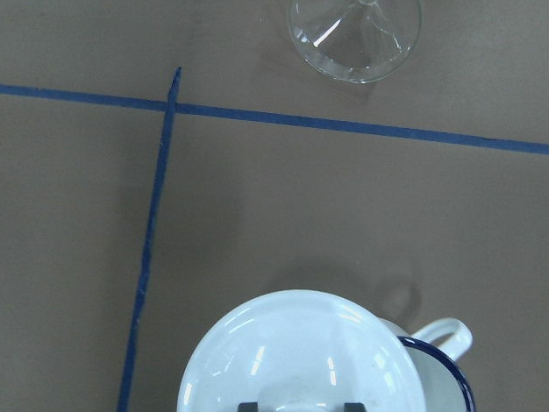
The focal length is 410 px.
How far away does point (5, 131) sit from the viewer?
0.373m

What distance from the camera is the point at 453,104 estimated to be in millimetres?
364

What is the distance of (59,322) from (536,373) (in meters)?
0.429

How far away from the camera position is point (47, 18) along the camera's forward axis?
1.228 feet

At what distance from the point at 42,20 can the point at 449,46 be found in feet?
1.223

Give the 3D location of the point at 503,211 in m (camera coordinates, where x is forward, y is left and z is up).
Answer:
(0.362, -0.204, -0.005)

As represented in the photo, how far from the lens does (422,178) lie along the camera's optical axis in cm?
36.3

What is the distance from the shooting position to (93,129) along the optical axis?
37.1 centimetres

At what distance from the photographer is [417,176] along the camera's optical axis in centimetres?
36.4

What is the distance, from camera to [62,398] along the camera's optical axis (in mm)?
365

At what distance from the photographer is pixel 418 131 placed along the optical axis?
364mm

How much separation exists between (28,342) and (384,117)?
381 millimetres

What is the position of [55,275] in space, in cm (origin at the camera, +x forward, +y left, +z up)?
(36.9, 19.9, -6.3)

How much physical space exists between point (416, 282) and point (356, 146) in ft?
0.433

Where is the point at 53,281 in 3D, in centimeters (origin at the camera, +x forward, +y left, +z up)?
(36.9, 20.1, -6.9)

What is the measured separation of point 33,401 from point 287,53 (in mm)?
390

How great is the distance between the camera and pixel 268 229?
1.199 feet

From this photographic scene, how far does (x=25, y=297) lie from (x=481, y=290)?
16.18 inches
